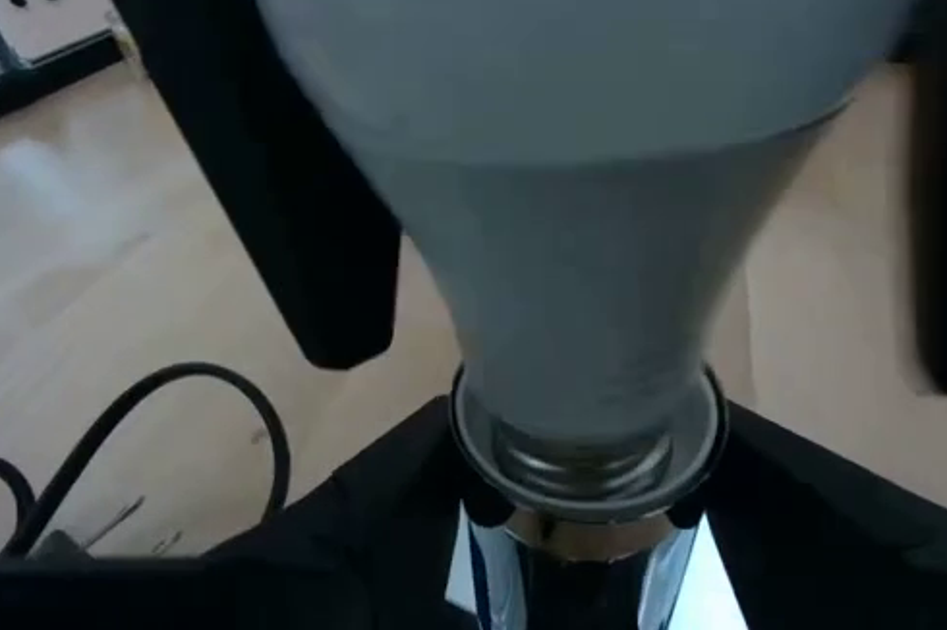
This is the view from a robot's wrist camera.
Query: Quick one: in the hand's frame, is the chrome socket tube @ (x=588, y=576) up or down from the tool line, and how far (cm)?
Result: 0.9 cm down
